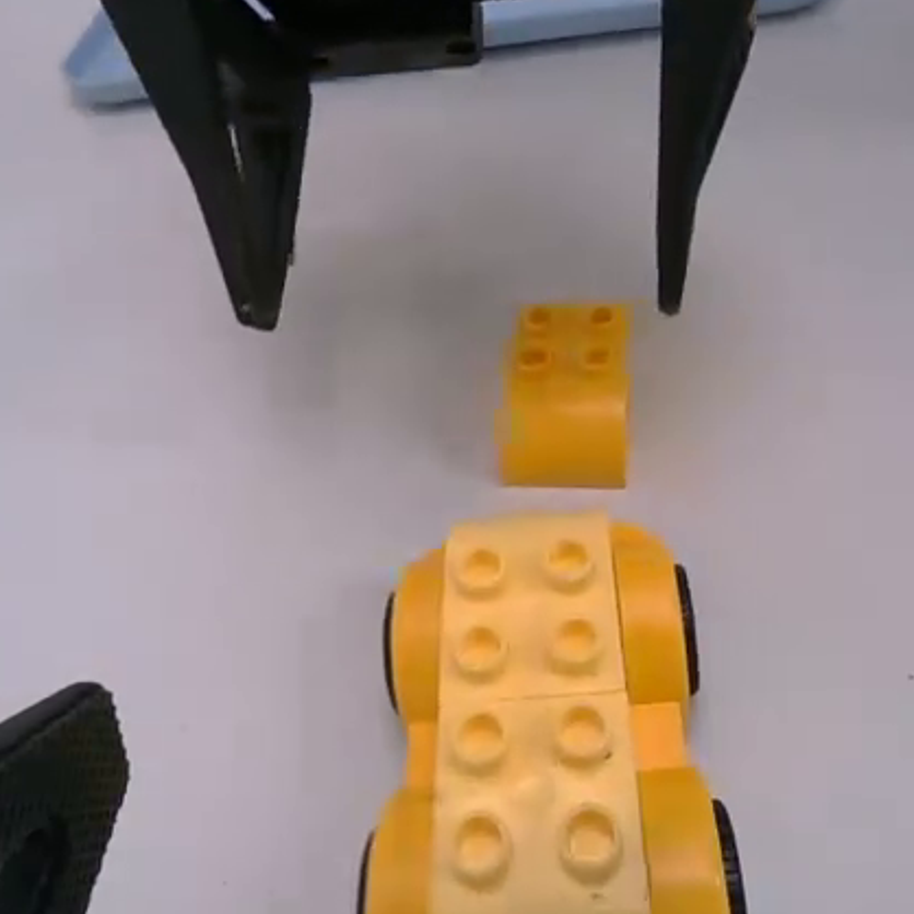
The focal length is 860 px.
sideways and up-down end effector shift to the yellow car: 3 mm right, then 37 mm down
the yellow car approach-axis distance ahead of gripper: 20 mm
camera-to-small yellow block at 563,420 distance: 213 mm
